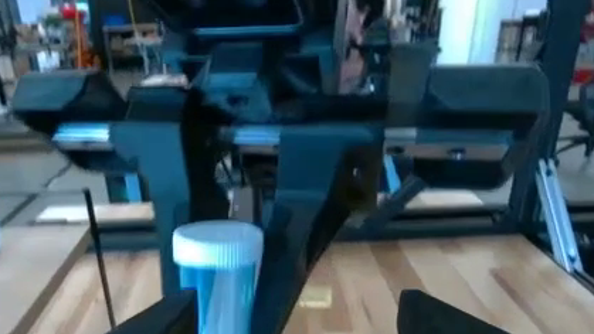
Work out how far the white cap at (220, 244) is from the camera's viewpoint. A rough figure will do.
=> The camera is 0.13 meters from the white cap at (220, 244).
Along its longest axis, how long is the white cap at (220, 244)? A rough figure will do.
=> around 0.03 meters
